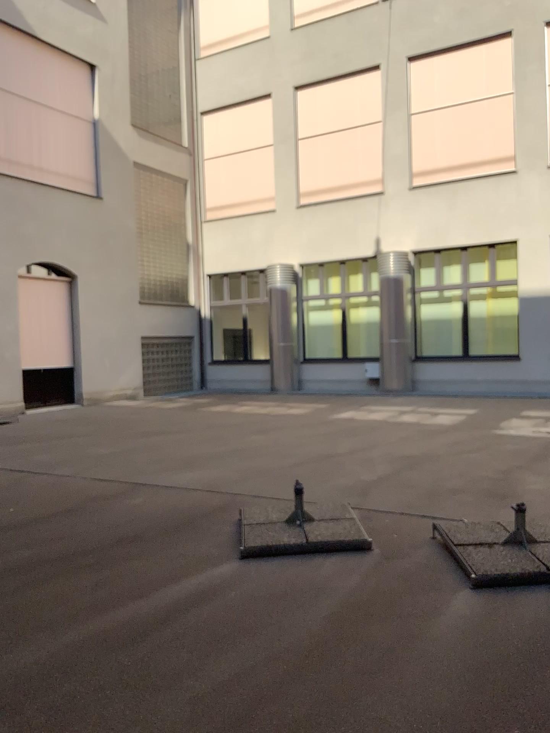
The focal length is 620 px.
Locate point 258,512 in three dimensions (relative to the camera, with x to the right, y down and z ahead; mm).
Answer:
(-145, 1169, 4875)

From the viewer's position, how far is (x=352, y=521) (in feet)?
14.7

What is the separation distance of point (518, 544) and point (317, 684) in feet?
5.71

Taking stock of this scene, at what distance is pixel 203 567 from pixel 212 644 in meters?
0.99

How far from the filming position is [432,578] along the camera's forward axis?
3555mm

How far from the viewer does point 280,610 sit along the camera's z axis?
3242 mm

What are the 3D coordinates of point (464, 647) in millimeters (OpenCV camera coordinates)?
(850, 1279, 2797)

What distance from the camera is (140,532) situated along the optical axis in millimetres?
4555

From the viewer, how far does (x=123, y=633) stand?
3068 millimetres

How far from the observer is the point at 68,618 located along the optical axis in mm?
3256

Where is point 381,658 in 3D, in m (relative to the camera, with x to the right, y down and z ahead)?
(0.46, 1.30, 2.73)

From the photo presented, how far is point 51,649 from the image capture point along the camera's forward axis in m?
2.94

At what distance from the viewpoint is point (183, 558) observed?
405cm

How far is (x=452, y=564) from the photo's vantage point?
373 centimetres
